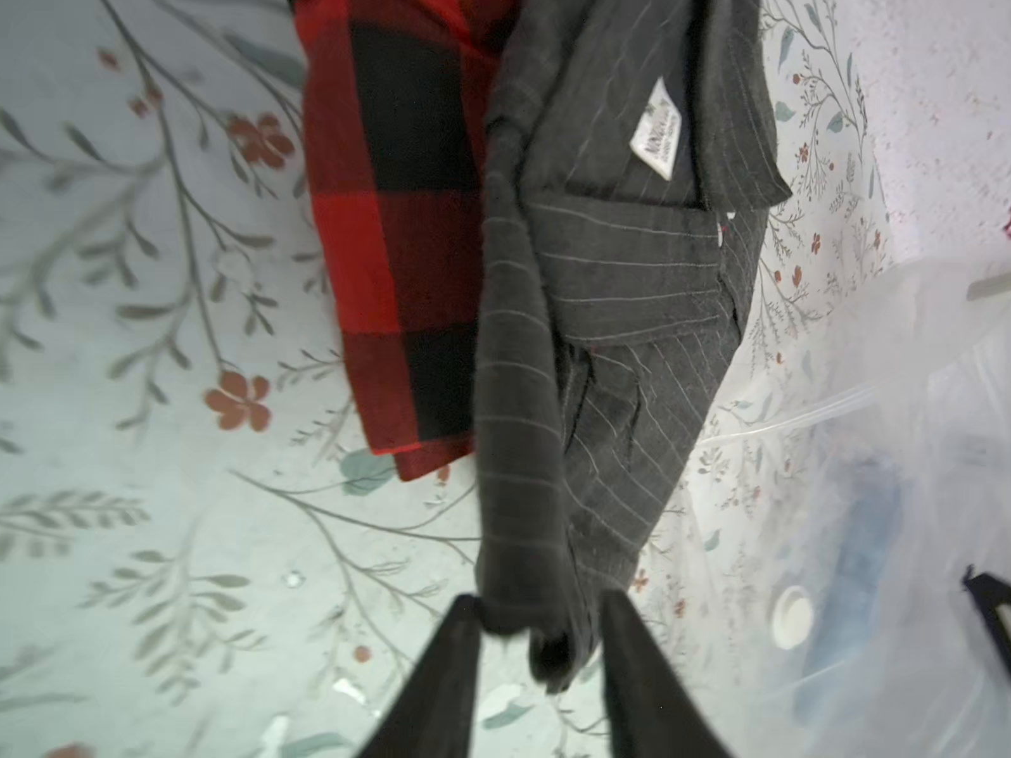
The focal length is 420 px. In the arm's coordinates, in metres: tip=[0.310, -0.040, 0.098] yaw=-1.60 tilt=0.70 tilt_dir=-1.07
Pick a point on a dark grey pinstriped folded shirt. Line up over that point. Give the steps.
Dark grey pinstriped folded shirt: pixel (605, 294)
Spot straight below the gripper: (417, 487)
Gap right in the picture ~ 0.066 m
Gap up in the picture ~ 0.070 m
Picture right, in the arm's axes = (cos(yaw), sin(yaw)) = (cos(-1.60), sin(-1.60)) = (-0.029, -1.000)
Picture up, in the arm's axes = (-sin(yaw), cos(yaw)) = (1.000, -0.029)
Move = gap right * picture right + gap up * picture up = 0.066 * (-0.029, -1.000) + 0.070 * (1.000, -0.029) = (0.068, -0.068) m
Target = tip + move = (0.310, -0.040) + (0.068, -0.068) = (0.378, -0.108) m
Distance to move = sqrt(0.068**2 + (-0.068)**2) = 0.096 m
Lined up before moving (within 0.02 m)? 0.096 >= 0.02, so no
